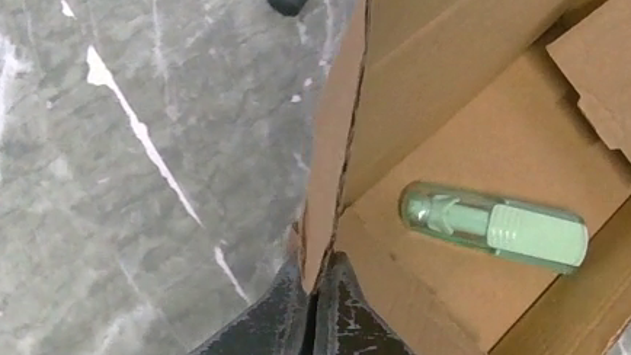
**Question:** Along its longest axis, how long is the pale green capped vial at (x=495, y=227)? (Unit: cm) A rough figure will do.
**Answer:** 8 cm

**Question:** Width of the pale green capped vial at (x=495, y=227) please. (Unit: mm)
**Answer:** 25 mm

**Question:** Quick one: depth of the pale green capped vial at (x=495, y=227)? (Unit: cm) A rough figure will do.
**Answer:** 26 cm

